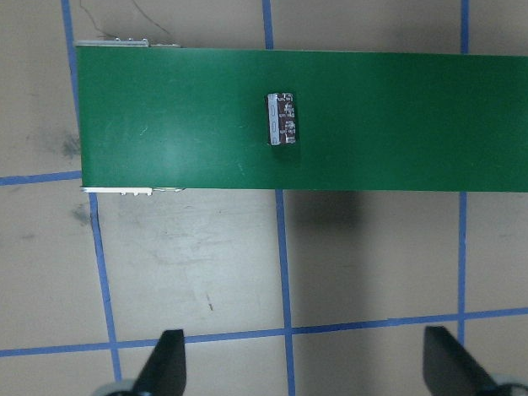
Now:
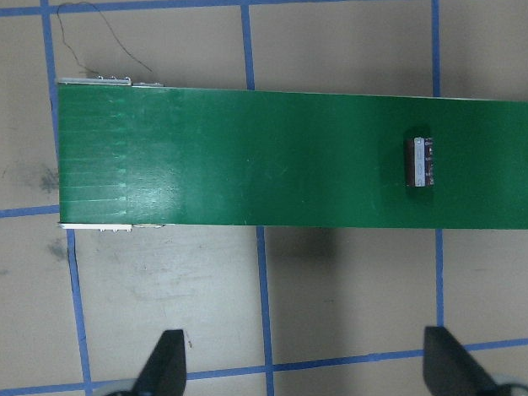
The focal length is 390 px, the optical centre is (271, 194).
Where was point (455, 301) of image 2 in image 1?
[478, 268]
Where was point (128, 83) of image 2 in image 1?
[145, 44]
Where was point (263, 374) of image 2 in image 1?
[282, 337]
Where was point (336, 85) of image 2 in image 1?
[357, 44]
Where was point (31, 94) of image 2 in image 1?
[50, 60]
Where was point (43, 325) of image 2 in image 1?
[70, 287]
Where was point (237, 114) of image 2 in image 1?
[254, 74]
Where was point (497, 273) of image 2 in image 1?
[523, 239]
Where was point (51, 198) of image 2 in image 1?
[73, 163]
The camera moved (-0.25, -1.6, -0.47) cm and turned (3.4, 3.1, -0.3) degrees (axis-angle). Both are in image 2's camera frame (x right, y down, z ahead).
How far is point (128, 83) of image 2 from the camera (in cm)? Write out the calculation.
Same point in image 1: (145, 44)
Lens distortion: small
Without the rotation = (145, 44) rotated by (-3.4, -3.1, 0.3) degrees = (125, 67)
Parallax in y = 67 - 83 = -16 px
Pixels from centre = 67 - 194 = -127 px
Depth = (focal length · move down - pixels from centre · move ahead) / parallax = (390 · (-1.6) - (-127) · (-0.47)) / (-16) = (-624 - 59.69) / (-16) = -683.69 / (-16) = 42.7 cm
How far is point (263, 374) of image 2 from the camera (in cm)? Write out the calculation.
Same point in image 1: (282, 337)
Lens distortion: small
Without the rotation = (282, 337) rotated by (-3.4, -3.1, 0.3) degrees = (260, 364)
Parallax in y = 364 - 374 = -10 px
Pixels from centre = 364 - 194 = 170 px
Depth = (focal length · move down - pixels from centre · move ahead) / parallax = (390 · (-1.6) - 170 · (-0.47)) / (-10) = (-624 - (-79.9)) / (-10) = -544.1 / (-10) = 54.4 cm
